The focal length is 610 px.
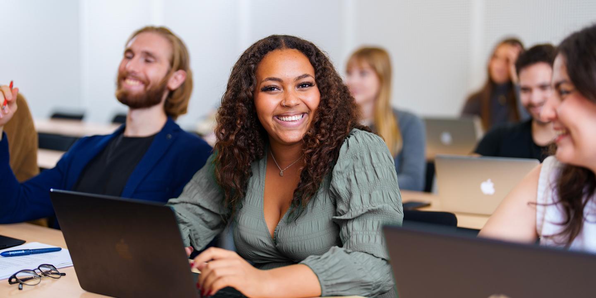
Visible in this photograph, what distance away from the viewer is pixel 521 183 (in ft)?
4.83

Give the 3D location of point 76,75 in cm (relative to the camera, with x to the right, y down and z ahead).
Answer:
(-344, -114, 946)

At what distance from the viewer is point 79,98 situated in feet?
31.2

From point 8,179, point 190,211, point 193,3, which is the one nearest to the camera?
point 190,211

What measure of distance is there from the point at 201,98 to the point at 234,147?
6.40 m

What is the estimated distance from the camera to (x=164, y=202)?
248 centimetres

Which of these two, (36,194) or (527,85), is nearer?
(36,194)

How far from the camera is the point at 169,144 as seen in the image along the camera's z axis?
254cm

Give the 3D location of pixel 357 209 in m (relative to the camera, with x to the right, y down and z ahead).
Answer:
(0.16, 0.16, 1.63)

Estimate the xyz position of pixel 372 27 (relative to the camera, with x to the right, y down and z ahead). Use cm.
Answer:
(83, -134, 675)

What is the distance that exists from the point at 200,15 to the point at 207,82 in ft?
3.02

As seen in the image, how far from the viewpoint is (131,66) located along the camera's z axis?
2.69 metres

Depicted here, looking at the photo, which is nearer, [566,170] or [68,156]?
[566,170]

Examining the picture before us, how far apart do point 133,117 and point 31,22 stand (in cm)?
689

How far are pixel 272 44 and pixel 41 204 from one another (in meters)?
1.31

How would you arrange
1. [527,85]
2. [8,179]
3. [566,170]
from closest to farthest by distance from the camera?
[566,170] < [8,179] < [527,85]

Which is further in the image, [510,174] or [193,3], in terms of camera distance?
[193,3]

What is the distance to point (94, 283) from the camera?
4.95ft

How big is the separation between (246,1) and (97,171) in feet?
18.3

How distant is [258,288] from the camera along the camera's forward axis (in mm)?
1374

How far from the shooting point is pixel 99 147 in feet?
8.78

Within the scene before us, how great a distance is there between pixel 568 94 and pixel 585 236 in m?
0.34

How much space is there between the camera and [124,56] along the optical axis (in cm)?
275
